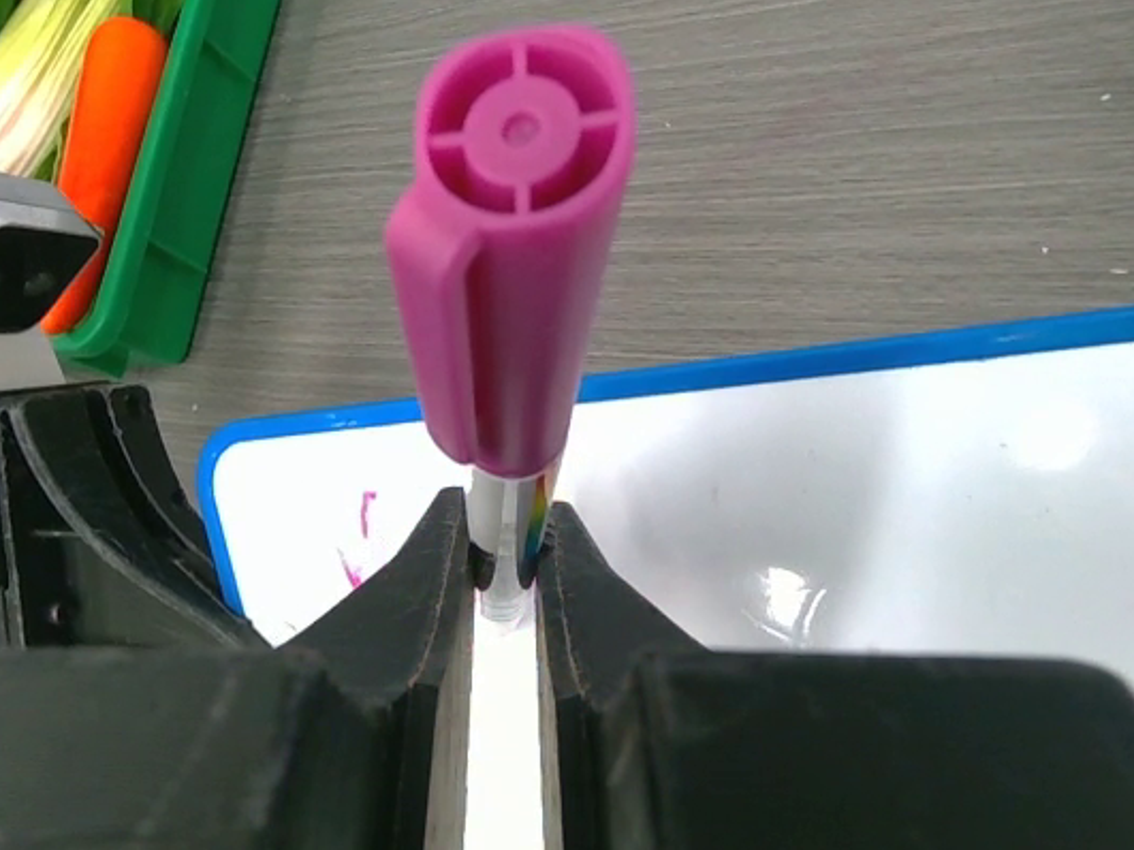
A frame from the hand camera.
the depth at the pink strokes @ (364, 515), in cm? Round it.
21
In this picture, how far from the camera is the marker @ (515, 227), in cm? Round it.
5
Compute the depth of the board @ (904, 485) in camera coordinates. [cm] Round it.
15
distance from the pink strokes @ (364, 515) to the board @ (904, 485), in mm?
123
